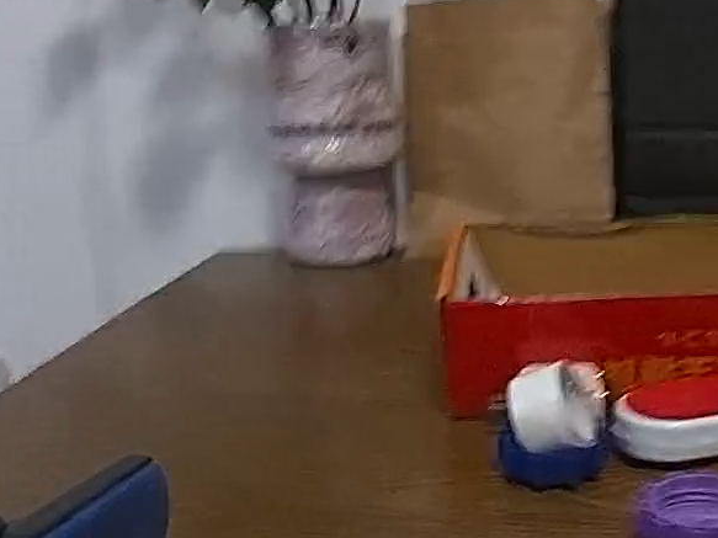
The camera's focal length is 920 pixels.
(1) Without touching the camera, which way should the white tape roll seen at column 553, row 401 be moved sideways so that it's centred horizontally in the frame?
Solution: left
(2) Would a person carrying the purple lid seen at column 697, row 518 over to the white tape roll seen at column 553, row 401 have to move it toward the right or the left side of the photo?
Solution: left
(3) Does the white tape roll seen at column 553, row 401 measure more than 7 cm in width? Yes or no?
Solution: No
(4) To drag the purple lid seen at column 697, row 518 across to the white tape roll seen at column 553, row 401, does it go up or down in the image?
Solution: up
